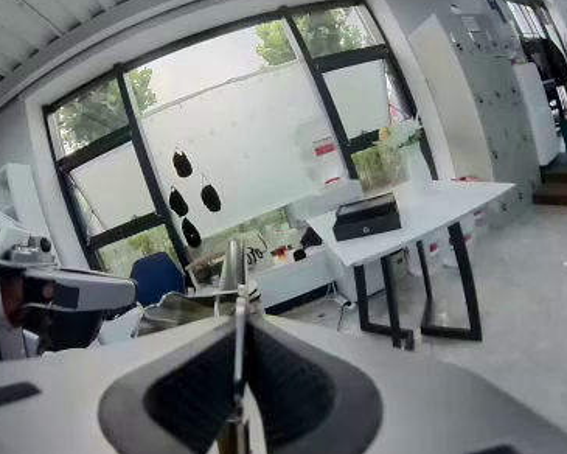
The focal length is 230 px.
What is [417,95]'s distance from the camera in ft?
6.604

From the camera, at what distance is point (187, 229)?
6.496ft

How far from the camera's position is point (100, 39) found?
1.221m

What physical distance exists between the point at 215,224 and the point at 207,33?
185.4 cm

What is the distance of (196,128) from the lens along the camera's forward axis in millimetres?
1866

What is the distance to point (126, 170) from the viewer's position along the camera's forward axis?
5.940 ft

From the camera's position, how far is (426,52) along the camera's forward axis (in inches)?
64.32

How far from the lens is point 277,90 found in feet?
6.377

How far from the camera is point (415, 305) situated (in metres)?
1.452

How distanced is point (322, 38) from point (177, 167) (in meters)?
1.958

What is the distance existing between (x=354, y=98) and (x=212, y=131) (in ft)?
4.753

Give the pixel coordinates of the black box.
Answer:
(368, 216)

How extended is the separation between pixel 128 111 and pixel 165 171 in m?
0.667

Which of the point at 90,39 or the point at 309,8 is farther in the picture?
the point at 309,8

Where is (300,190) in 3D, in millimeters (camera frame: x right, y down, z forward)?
(161, -333, 2144)

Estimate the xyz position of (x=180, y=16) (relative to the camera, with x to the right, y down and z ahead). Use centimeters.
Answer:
(-79.7, -174.8, 136.0)
